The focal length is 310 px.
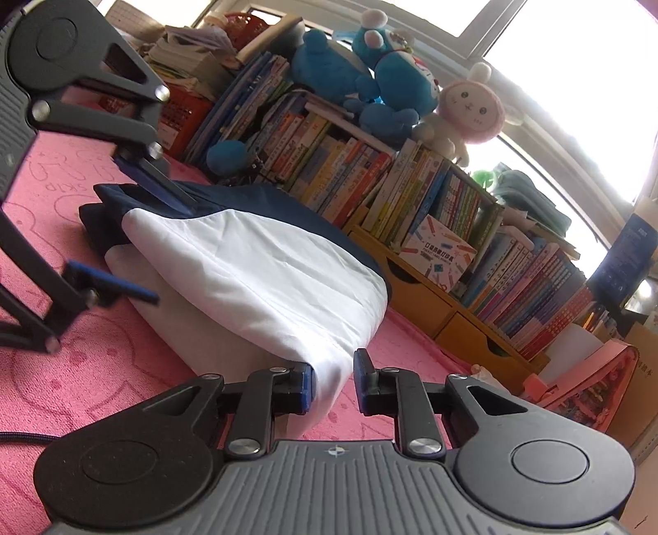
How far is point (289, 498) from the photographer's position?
0.042 metres

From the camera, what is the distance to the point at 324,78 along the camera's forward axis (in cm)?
50.1

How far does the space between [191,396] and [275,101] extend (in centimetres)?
58.9

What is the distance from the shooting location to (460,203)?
0.563m

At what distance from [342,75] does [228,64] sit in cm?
23.5

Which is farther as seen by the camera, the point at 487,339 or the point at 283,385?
the point at 487,339

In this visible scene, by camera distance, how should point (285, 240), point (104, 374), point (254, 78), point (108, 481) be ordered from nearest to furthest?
point (108, 481) → point (104, 374) → point (285, 240) → point (254, 78)

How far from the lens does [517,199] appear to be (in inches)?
21.53

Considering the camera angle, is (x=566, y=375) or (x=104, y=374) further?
(x=566, y=375)

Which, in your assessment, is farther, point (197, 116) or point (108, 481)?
point (197, 116)

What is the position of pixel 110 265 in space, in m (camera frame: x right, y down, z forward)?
(-0.156, -0.012, 0.171)

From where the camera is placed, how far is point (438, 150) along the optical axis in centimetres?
55.8

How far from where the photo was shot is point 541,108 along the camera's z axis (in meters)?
0.553

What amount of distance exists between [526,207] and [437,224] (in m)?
0.233

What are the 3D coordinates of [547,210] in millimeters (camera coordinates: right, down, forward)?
(471, -161, 557)

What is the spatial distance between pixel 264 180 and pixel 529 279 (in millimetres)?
560

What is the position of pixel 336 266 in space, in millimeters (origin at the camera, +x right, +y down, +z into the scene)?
(-1, -15, 279)

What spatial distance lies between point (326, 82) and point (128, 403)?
0.597 metres

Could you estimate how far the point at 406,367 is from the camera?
15.06 inches

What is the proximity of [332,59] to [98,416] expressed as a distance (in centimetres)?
63.2

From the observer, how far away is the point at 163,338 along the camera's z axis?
0.168m

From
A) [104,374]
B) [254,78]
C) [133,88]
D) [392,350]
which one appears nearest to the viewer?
[133,88]

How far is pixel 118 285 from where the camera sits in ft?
0.387
